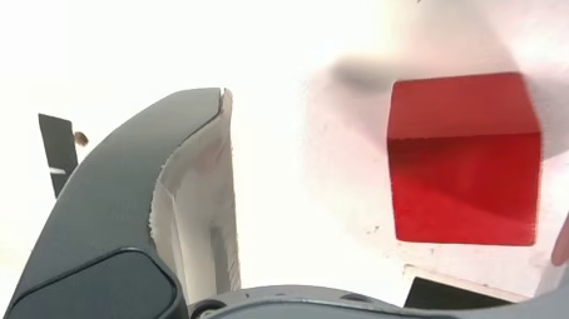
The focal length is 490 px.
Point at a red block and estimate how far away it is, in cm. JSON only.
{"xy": [463, 133], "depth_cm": 13.6}
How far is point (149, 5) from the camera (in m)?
0.193
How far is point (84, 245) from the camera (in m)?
0.076
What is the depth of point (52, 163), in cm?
26.0
